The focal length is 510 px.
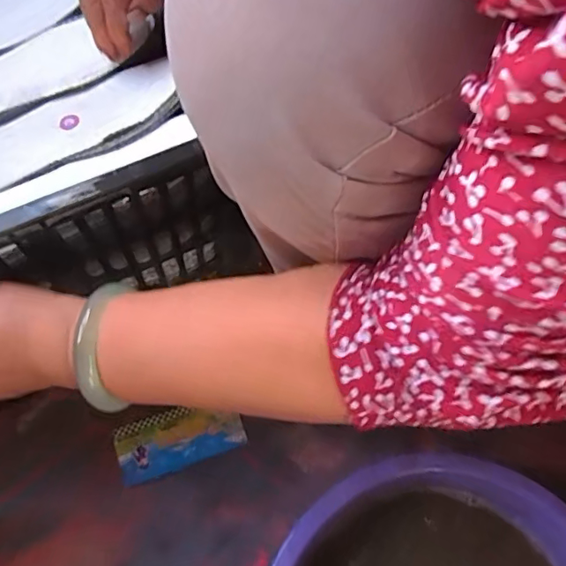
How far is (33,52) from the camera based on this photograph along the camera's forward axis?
0.421 meters

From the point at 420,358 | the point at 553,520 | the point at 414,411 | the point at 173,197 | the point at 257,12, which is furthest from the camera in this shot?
the point at 553,520

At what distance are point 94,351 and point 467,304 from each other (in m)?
0.198

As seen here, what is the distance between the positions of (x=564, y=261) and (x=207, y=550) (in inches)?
17.54

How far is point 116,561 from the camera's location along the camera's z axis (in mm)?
464

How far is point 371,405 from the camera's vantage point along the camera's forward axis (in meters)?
0.242

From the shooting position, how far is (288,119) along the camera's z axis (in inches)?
6.60

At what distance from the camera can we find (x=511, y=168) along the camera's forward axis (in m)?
0.147

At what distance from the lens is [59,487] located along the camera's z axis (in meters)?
0.491

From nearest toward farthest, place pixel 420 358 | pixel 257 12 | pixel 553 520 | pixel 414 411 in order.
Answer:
1. pixel 257 12
2. pixel 420 358
3. pixel 414 411
4. pixel 553 520

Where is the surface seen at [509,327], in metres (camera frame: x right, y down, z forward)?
(0.078, 0.016, 0.181)

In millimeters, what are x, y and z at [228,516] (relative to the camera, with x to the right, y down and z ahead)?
(-53, 225, 491)

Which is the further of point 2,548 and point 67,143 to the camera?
point 2,548

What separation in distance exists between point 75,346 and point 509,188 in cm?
23.5

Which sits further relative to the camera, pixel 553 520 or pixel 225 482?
pixel 225 482

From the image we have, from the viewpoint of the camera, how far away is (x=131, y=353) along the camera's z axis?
0.281 metres

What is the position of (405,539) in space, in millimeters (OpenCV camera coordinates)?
(103, 216, 435)

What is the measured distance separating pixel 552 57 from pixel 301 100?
0.251 feet

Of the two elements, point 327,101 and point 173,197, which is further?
point 173,197

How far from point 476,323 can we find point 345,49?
10.3cm

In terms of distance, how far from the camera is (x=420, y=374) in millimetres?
213

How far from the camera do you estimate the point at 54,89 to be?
404mm

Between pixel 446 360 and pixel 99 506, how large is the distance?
1.362ft
